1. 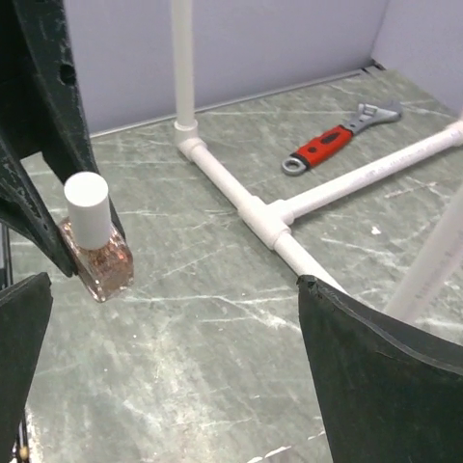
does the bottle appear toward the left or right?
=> left
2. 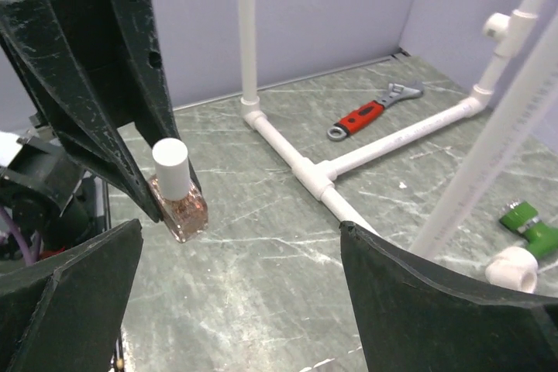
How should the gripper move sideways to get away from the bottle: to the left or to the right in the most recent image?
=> right
